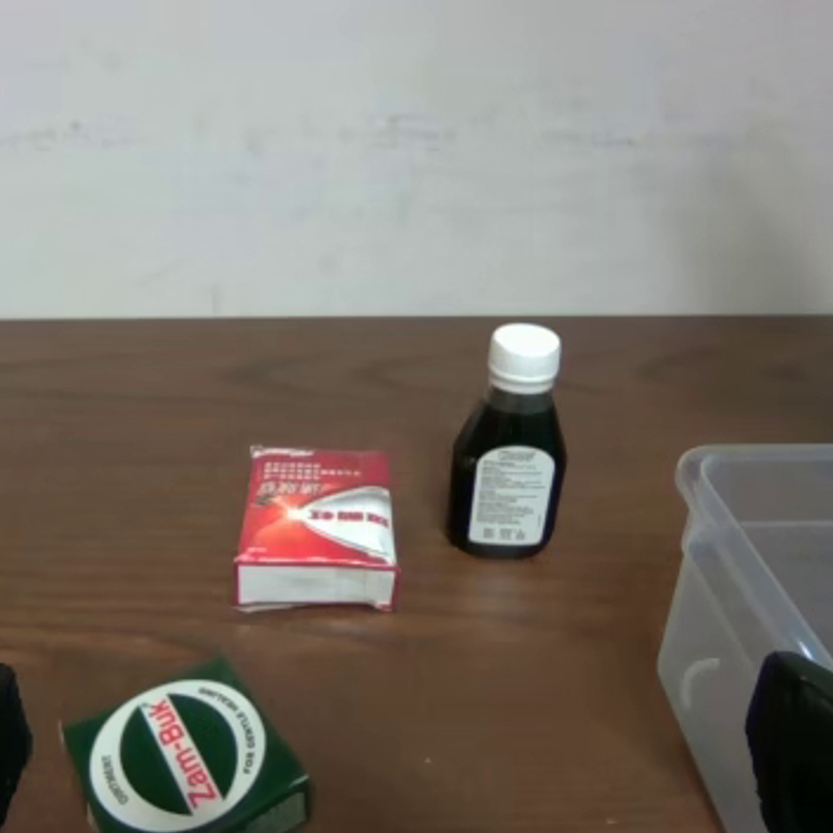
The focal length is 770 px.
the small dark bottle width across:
46 mm.
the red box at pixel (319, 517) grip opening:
66 mm.
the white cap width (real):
29 mm.
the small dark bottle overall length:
114 mm.
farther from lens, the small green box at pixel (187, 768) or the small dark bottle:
The small dark bottle.
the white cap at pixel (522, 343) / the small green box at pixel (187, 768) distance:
208 mm.
